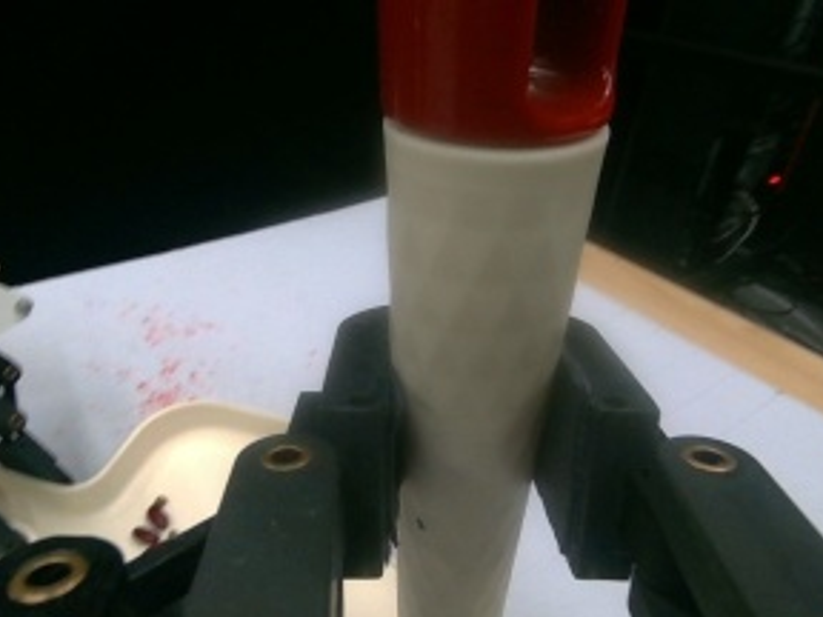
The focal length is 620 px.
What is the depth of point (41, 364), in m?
0.389
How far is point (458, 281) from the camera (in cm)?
7.0
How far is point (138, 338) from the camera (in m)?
0.416
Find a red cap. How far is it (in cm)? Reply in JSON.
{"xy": [498, 64], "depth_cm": 5.6}
